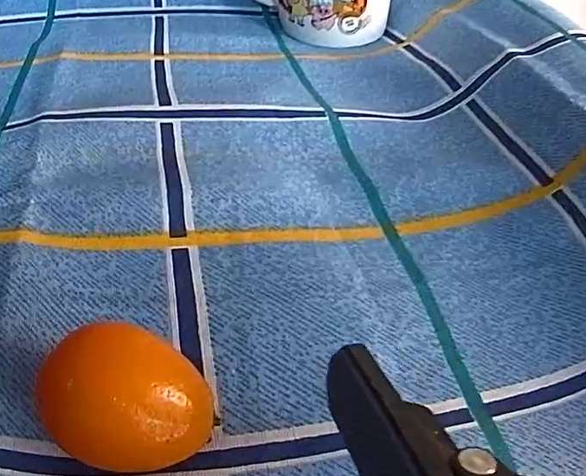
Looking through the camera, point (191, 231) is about 179 mm away.
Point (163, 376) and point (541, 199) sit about 167 mm from each other.
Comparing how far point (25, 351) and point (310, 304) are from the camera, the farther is point (310, 304).
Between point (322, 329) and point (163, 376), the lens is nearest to point (163, 376).
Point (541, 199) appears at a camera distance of 203 mm.
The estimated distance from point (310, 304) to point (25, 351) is 85 mm.
